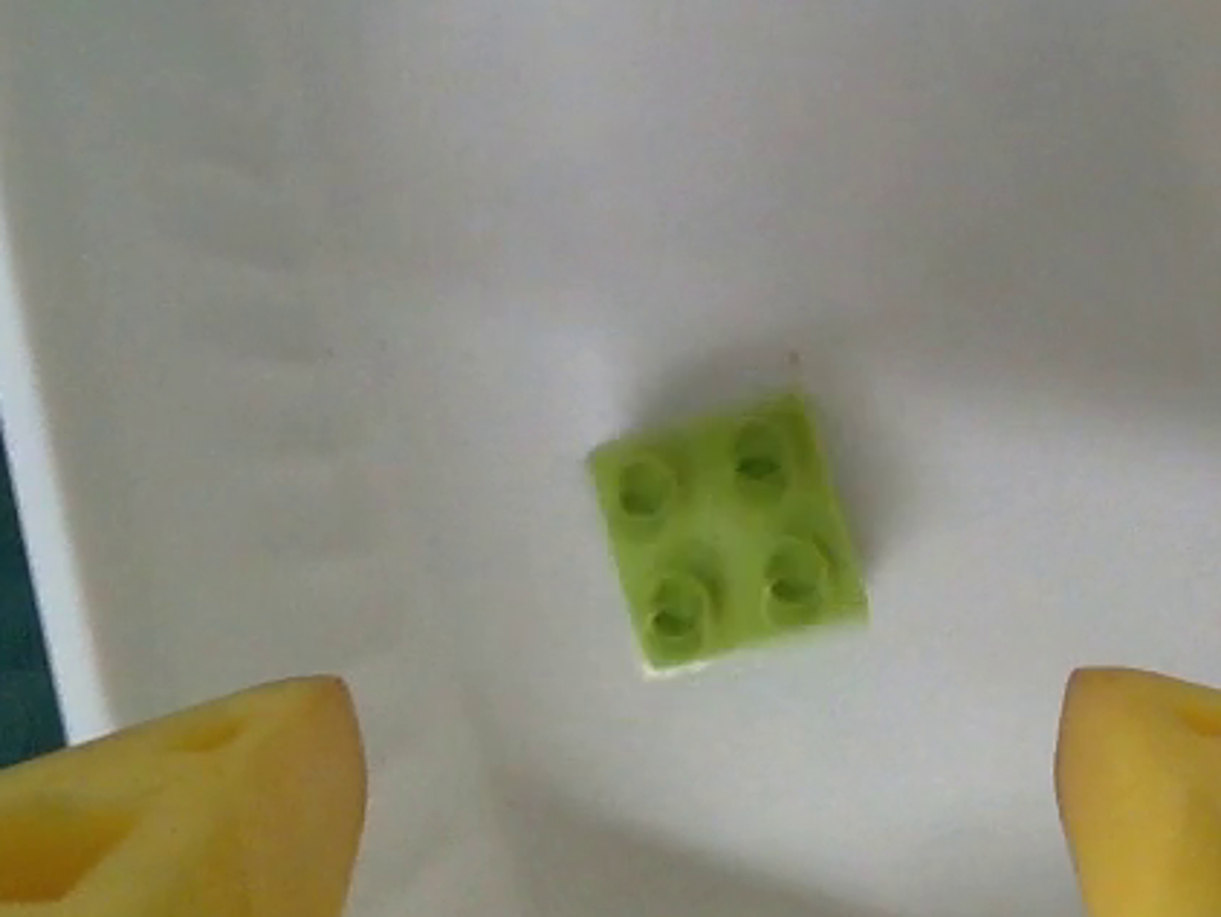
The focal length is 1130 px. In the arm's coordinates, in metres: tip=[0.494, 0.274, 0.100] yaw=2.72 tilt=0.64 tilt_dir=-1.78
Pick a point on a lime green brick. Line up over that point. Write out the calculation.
Lime green brick: at (727, 533)
Spot straight below the gripper: (769, 654)
Offset right in the image ≈ -0.004 m
Offset up in the image ≈ 0.015 m
Image right, in the arm's axes = (cos(yaw), sin(yaw)) = (cos(2.72), sin(2.72)) = (-0.912, 0.409)
Image up, in the arm's axes = (-sin(yaw), cos(yaw)) = (-0.409, -0.912)
Move = offset right × image right + offset up × image up = -0.004 × (-0.912, 0.409) + 0.015 × (-0.409, -0.912) = (-0.002, -0.015) m
Target = tip + move = (0.494, 0.274) + (-0.002, -0.015) = (0.492, 0.259) m
Length of the move = √((-0.002)² + (-0.015)²) = 0.015 m
Lined up before the move (within 0.02 m)? 0.015 < 0.02, so yes
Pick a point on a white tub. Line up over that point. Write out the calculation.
White tub: at (339, 41)
Spot straight below the gripper: (769, 654)
Offset right in the image ≈ -0.072 m
Offset up in the image ≈ 0.097 m
Image right, in the arm's axes = (cos(yaw), sin(yaw)) = (cos(2.72), sin(2.72)) = (-0.912, 0.409)
Image up, in the arm's axes = (-sin(yaw), cos(yaw)) = (-0.409, -0.912)
Move = offset right × image right + offset up × image up = -0.072 × (-0.912, 0.409) + 0.097 × (-0.409, -0.912) = (0.026, -0.118) m
Target = tip + move = (0.494, 0.274) + (0.026, -0.118) = (0.520, 0.156) m
Length of the move = √(0.026² + (-0.118)²) = 0.121 m
Lined up before the move (within 0.02 m)? 0.121 ≥ 0.02, so no
